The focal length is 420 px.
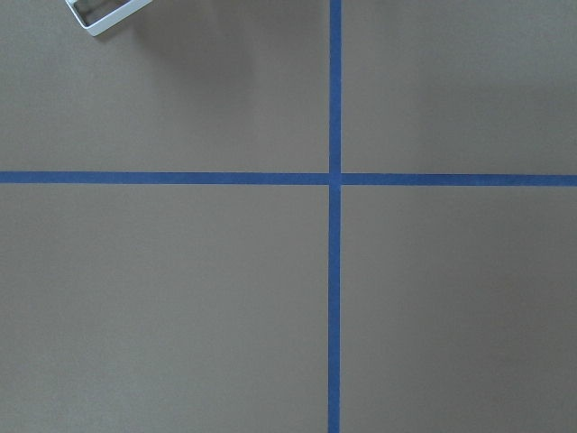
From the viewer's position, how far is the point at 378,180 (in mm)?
360

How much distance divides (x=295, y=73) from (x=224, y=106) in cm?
6.7

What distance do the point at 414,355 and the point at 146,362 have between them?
232 millimetres

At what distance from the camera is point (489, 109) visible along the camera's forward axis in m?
0.36

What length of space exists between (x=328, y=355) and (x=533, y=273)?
0.19m

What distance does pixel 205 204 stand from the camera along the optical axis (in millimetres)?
362

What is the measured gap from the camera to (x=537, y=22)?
0.36m

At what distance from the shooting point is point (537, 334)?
360 millimetres

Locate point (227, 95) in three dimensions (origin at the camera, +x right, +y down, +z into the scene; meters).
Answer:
(-0.053, -0.107, 0.361)

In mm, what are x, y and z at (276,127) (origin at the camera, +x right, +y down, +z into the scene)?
(-11, -79, 361)

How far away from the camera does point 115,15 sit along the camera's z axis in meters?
0.36

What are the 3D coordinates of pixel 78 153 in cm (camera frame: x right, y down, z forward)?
(-18.2, -5.6, 36.3)

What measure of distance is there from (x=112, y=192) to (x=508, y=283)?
0.35 metres

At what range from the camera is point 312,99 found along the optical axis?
361 millimetres

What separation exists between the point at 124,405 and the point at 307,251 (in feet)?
0.68

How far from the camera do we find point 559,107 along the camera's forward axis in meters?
0.36

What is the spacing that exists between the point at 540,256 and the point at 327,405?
22.4cm

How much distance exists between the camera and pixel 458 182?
360mm
